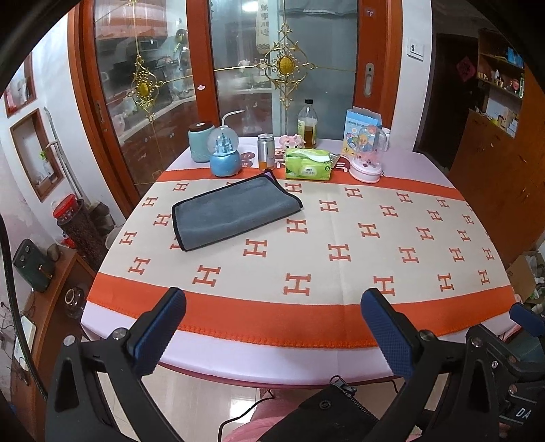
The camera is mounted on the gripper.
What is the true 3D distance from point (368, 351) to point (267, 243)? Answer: 0.294m.
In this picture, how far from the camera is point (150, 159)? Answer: 1.081m.
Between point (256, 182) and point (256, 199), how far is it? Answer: 0.079m.
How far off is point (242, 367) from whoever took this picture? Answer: 0.275m.
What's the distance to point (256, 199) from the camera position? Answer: 0.536m.
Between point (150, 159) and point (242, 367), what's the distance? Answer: 1.248m.
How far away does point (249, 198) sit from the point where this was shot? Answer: 0.539m.
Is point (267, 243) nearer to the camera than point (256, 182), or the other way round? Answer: Point (267, 243).
